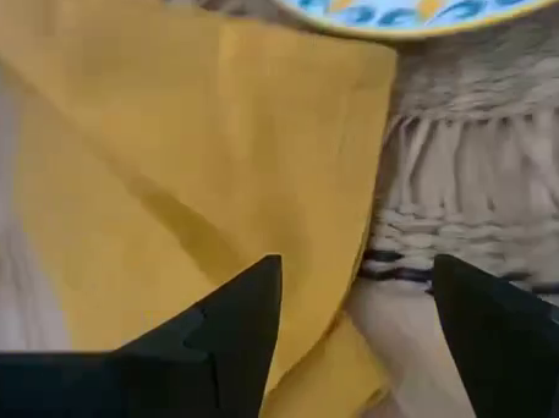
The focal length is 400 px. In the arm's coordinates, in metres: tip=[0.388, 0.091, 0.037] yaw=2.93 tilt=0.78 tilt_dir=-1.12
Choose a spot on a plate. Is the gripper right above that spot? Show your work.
Plate: pixel (372, 7)
Spot straight below the gripper: (403, 272)
Error right in the image ≈ -0.002 m
Error up in the image ≈ 0.098 m
Image right, in the arm's axes = (cos(yaw), sin(yaw)) = (cos(2.93), sin(2.93)) = (-0.978, 0.210)
Image up, in the arm's axes = (-sin(yaw), cos(yaw)) = (-0.210, -0.978)
Move = error right · image right + error up · image up = -0.002 · (-0.978, 0.210) + 0.098 · (-0.210, -0.978) = (-0.019, -0.096) m
Goal = tip + move = (0.388, 0.091) + (-0.019, -0.096) = (0.369, -0.005) m
Length of the move = √((-0.019)² + (-0.096)²) = 0.098 m
Lined up (within 0.02 m)? 0.098 ≥ 0.02, so no
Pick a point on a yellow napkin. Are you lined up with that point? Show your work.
Yellow napkin: pixel (203, 116)
Spot straight below the gripper: (403, 272)
Error right in the image ≈ -0.084 m
Error up in the image ≈ 0.071 m
Image right, in the arm's axes = (cos(yaw), sin(yaw)) = (cos(2.93), sin(2.93)) = (-0.978, 0.210)
Image up, in the arm's axes = (-sin(yaw), cos(yaw)) = (-0.210, -0.978)
Move = error right · image right + error up · image up = -0.084 · (-0.978, 0.210) + 0.071 · (-0.210, -0.978) = (0.067, -0.087) m
Goal = tip + move = (0.388, 0.091) + (0.067, -0.087) = (0.455, 0.004) m
Length of the move = √(0.067² + (-0.087)²) = 0.110 m
Lined up (within 0.02 m)? 0.110 ≥ 0.02, so no
